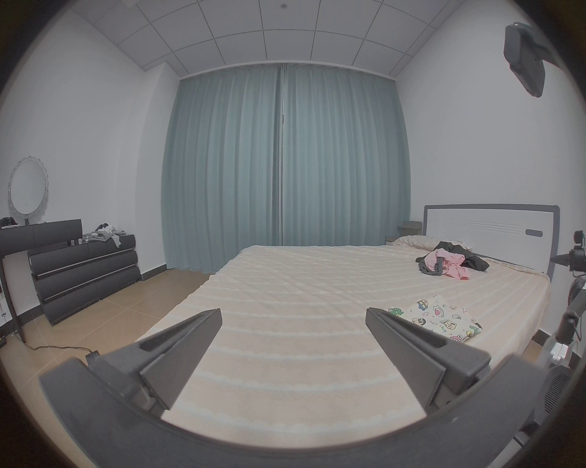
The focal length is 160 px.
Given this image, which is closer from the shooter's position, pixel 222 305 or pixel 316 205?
pixel 222 305

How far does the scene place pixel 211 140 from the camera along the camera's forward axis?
1642 millimetres

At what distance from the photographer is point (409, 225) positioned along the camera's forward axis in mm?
1759

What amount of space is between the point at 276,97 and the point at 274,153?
0.797 m

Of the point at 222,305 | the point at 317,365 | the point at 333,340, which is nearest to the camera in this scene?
the point at 317,365

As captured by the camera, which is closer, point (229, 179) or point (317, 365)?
point (317, 365)

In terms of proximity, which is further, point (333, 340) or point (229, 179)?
point (229, 179)

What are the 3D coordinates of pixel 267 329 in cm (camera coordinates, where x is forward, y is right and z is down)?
(37.9, -6.6, 25.5)

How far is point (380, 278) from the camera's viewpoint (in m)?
0.700

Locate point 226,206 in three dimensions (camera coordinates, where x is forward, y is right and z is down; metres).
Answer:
(1.737, -0.757, -0.315)

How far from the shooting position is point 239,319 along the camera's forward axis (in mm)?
414

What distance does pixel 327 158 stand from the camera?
5.615 ft

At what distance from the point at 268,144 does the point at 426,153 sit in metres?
1.904

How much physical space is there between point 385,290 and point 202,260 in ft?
6.358

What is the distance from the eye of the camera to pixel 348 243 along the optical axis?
71.94 inches

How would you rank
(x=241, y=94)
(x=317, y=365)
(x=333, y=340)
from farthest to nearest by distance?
(x=241, y=94), (x=333, y=340), (x=317, y=365)

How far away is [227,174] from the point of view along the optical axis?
1700mm

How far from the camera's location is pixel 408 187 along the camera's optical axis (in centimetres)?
178.4

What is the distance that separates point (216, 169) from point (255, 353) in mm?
1915

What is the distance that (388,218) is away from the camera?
6.123ft

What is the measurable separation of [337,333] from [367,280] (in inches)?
16.24

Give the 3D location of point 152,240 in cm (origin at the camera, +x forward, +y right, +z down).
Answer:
(156.8, -173.1, 8.1)

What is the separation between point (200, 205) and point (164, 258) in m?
0.918
